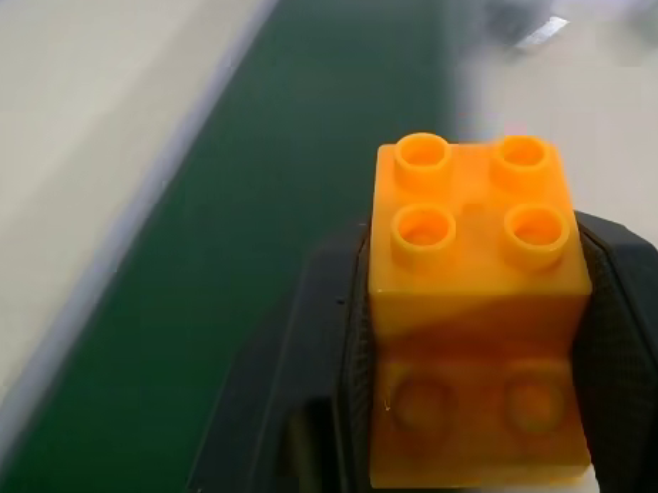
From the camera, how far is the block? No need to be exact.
8 cm
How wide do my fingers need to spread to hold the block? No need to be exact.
3 cm
